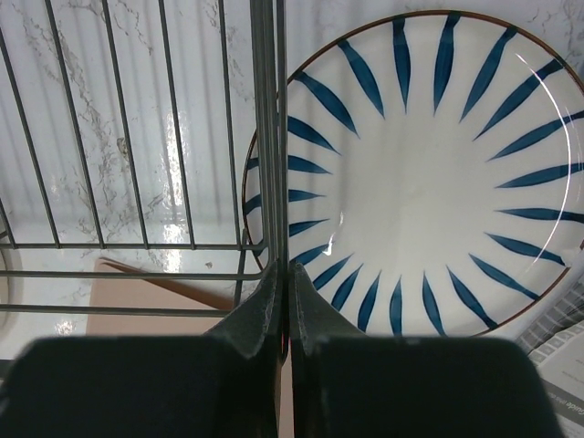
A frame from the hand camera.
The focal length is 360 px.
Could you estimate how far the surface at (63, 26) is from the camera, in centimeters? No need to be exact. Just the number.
21
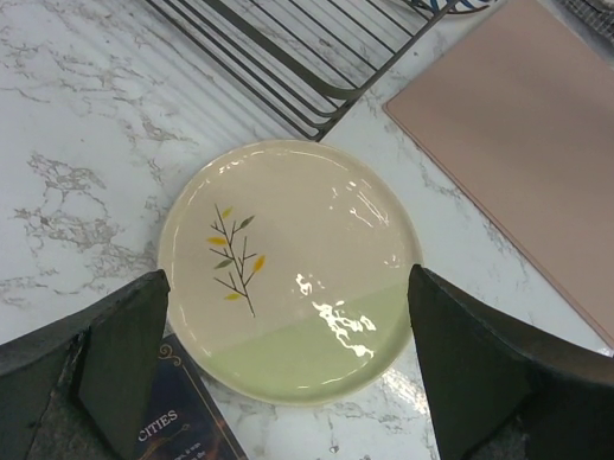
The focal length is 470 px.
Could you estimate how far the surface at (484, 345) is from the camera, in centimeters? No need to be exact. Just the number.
9
